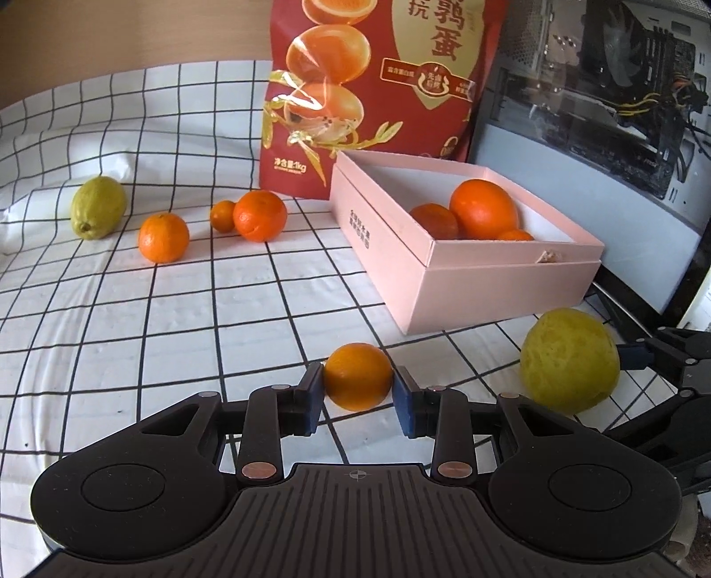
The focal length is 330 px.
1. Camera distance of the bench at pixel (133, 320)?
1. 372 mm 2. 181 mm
2
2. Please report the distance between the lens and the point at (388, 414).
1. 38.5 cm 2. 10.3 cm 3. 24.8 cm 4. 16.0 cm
4
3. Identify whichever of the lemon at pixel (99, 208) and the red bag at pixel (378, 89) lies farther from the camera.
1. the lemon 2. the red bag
2
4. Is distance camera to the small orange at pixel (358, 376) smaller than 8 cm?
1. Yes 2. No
2
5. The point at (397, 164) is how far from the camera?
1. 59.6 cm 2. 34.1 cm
2
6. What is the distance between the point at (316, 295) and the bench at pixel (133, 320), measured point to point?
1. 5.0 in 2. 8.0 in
1
